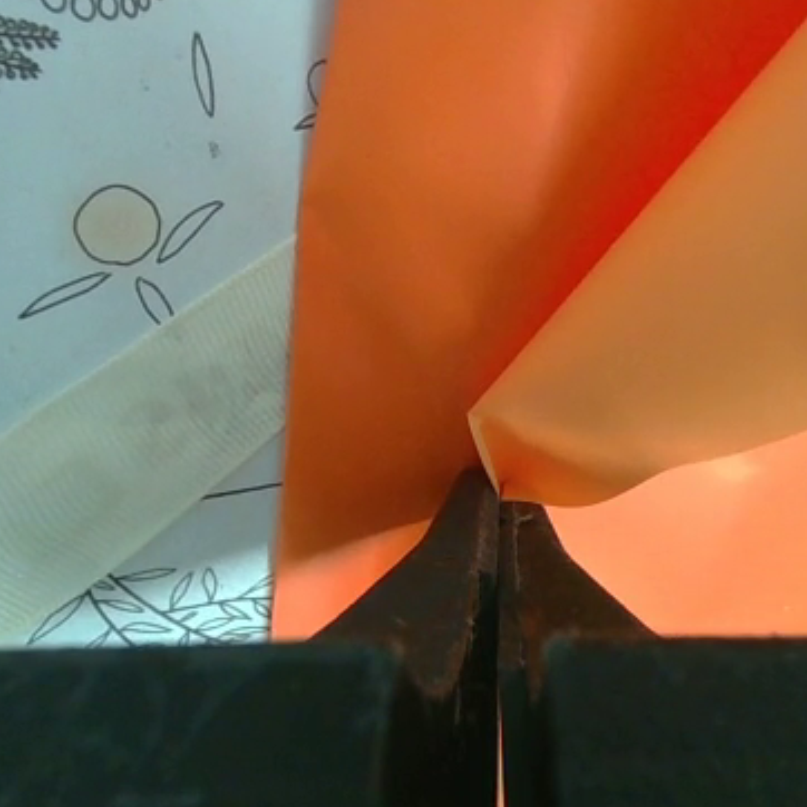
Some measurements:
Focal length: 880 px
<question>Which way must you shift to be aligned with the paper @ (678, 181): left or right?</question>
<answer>Right.</answer>
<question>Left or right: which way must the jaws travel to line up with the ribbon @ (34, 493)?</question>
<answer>Left.</answer>
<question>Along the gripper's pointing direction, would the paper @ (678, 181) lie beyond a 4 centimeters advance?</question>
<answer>No.</answer>
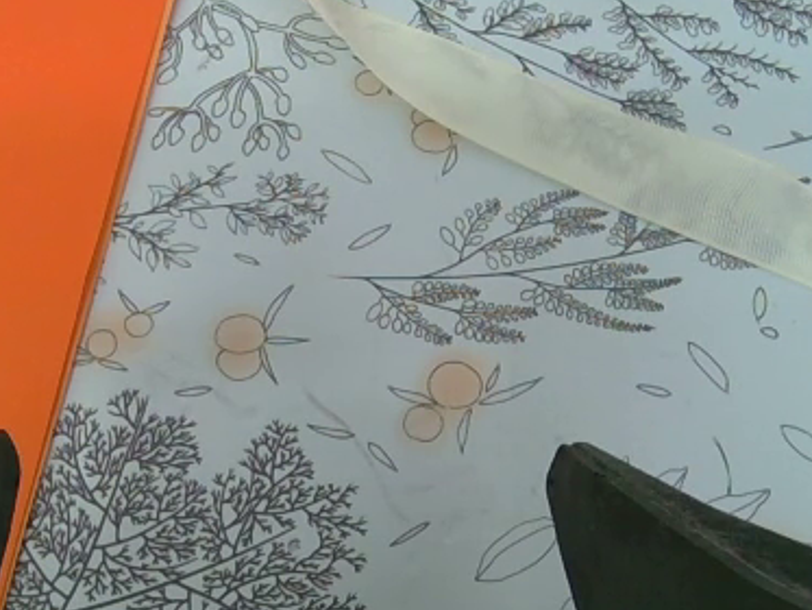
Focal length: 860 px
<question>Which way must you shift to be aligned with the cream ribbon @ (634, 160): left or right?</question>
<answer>Right.</answer>
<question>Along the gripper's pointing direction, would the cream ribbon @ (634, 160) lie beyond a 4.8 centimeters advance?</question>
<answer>Yes.</answer>
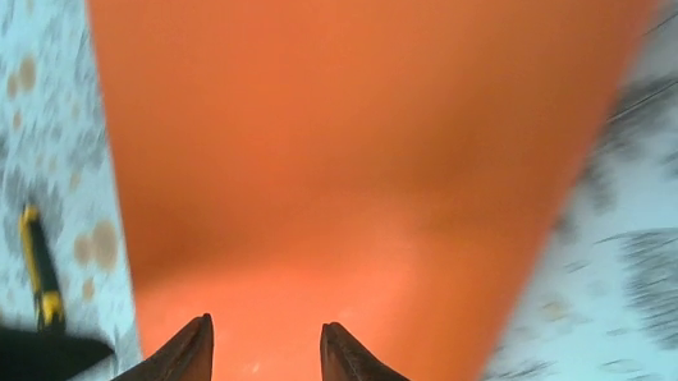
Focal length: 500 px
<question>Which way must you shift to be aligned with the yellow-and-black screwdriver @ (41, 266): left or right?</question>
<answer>Left.</answer>
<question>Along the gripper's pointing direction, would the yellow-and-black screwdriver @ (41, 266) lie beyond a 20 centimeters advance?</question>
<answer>Yes.</answer>
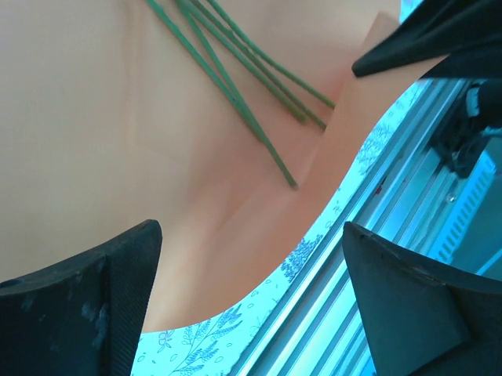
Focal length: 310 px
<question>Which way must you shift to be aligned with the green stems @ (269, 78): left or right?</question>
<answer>Right.</answer>
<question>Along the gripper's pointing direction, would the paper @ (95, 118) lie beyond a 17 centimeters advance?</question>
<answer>No.</answer>
